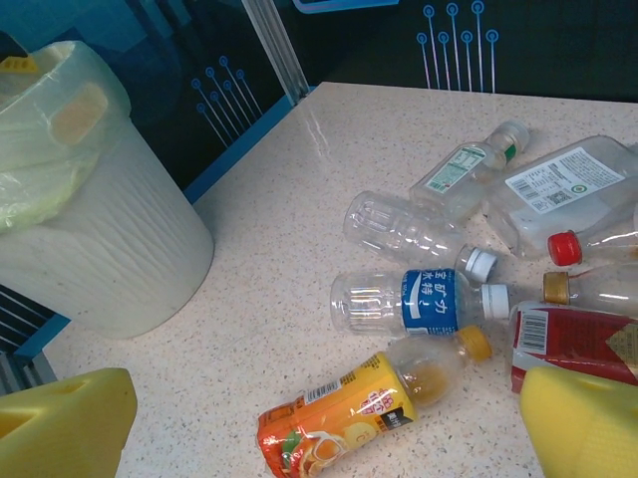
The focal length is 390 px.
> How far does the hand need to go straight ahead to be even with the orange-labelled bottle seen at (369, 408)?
14.5 cm.
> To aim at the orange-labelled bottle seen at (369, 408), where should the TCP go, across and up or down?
Right by 3.6 cm, then down by 17.6 cm.
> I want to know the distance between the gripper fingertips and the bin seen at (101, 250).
40.4 cm.
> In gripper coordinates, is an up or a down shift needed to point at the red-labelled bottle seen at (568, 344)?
Down.
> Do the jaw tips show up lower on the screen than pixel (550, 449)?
No.
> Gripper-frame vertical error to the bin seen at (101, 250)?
Down by 12.0 cm.
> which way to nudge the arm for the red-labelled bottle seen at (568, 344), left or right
Right.
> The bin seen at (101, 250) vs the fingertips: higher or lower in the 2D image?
Higher.
